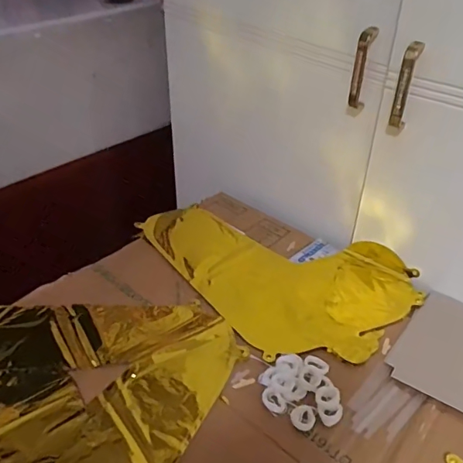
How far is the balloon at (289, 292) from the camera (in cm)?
72.1
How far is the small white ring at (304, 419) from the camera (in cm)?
51.1
